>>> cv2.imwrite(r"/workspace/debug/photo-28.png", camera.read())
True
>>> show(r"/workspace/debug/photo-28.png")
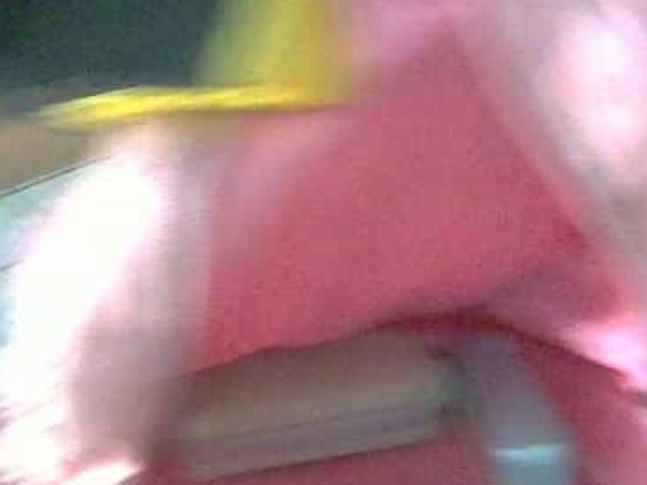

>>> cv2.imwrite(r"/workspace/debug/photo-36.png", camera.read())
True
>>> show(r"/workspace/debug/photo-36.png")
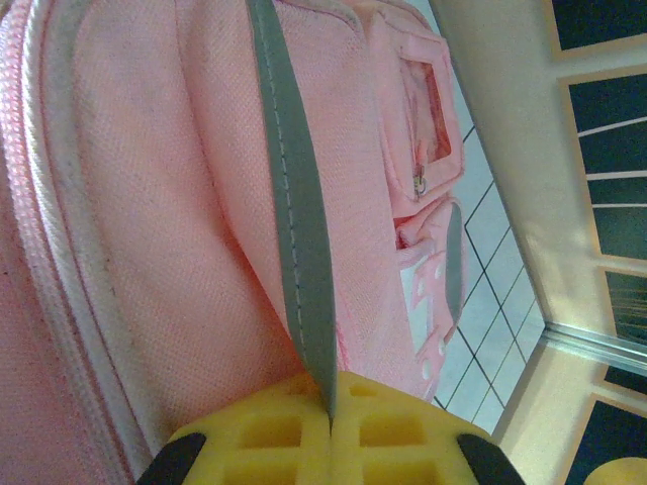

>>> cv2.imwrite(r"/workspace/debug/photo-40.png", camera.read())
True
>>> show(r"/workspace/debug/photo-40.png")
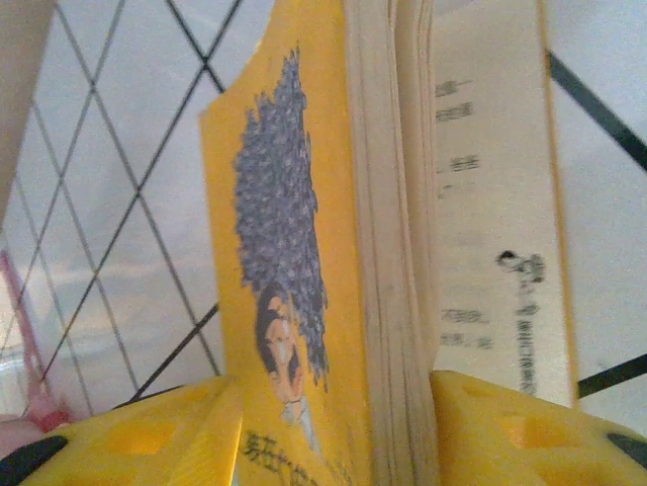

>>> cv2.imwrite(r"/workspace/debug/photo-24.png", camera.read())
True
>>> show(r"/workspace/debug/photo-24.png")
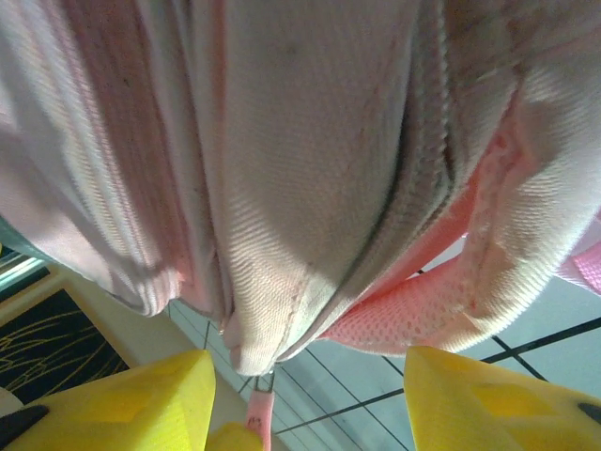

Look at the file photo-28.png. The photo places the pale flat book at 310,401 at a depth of 32 centimetres.
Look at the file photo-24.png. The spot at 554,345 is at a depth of 17 centimetres.
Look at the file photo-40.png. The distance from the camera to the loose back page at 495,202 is 12 centimetres.
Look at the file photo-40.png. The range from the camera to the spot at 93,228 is 31 centimetres.
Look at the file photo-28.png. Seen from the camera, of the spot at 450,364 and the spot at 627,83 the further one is the spot at 450,364.
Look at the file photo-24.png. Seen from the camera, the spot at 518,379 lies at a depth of 7 centimetres.
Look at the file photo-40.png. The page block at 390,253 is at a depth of 8 centimetres.
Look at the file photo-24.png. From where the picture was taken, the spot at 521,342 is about 18 centimetres away.
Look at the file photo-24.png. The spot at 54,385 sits 69 centimetres from the camera.
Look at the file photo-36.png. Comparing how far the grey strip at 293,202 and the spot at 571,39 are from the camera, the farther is the spot at 571,39.
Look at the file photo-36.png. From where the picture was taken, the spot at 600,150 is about 50 centimetres away.
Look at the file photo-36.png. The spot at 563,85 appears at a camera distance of 47 centimetres.
